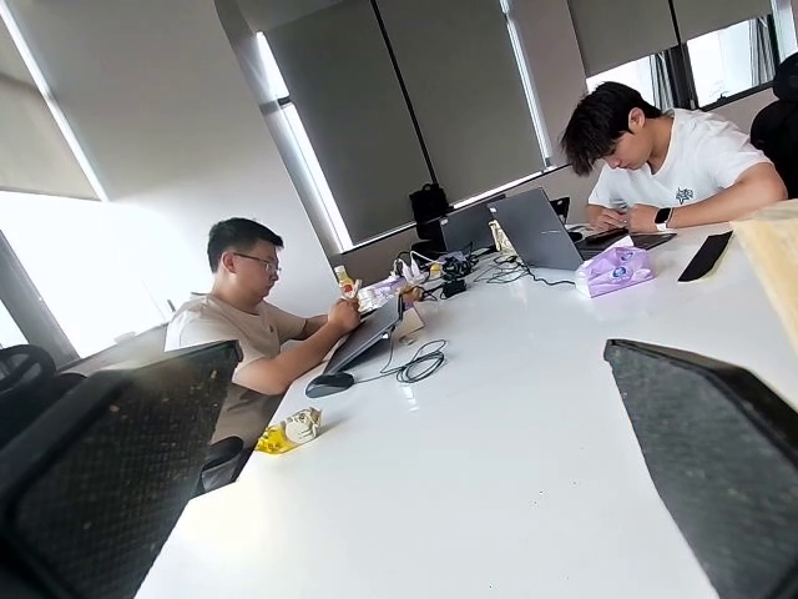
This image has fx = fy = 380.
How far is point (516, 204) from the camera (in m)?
0.977
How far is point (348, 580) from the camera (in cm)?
32.7
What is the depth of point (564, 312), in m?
0.722
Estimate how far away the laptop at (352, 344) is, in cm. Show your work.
Physical span ≈ 23.6 cm
Edge pixels: (325, 367), (402, 305)
Apparent span = √((402 − 325)² + (367 − 305)²) = 99 px
Distance = focal length × physical span ÷ apparent span = 380 × 23.6 ÷ 99 = 90.6 cm
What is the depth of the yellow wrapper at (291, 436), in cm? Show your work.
Physical span ≈ 4.6 cm
Edge pixels: (283, 420), (296, 447)
Apparent span = √((296 − 283)² + (447 − 420)²) = 30 px
Distance = focal length × physical span ÷ apparent span = 380 × 4.6 ÷ 30 = 58.3 cm
